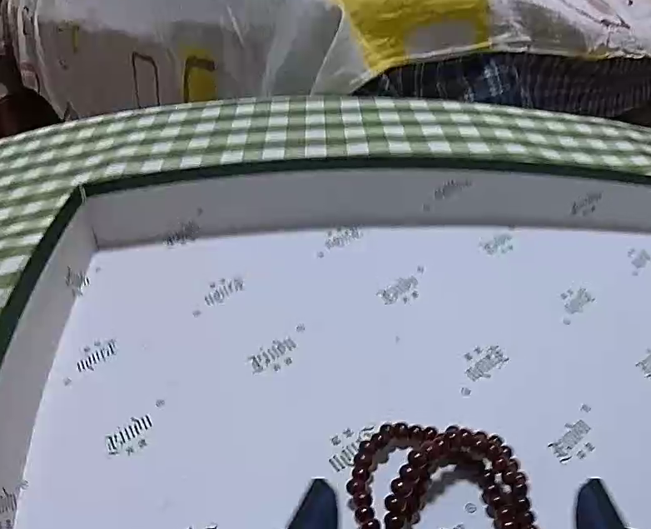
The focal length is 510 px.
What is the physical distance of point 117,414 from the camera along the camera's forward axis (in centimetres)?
16.7

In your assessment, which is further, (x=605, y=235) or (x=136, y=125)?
(x=136, y=125)

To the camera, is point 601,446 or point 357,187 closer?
point 601,446

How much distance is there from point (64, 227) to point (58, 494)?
0.376 ft

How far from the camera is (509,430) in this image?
0.15 metres

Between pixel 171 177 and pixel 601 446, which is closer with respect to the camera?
pixel 601 446

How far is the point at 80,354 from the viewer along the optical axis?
18.9 cm

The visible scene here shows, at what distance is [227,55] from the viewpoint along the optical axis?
0.55m

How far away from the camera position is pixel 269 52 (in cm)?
48.9

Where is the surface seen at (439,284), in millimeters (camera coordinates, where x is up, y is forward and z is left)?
(-8, 211, -47)

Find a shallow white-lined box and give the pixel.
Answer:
[7, 358]

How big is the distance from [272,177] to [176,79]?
509mm

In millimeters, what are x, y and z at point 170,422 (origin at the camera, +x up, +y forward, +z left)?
(-50, 163, 55)

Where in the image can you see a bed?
(334,8)

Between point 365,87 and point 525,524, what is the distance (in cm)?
39.9

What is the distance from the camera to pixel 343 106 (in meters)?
0.42

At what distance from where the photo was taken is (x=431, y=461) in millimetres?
140

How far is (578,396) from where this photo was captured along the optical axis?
163 mm

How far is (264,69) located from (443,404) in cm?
43.5
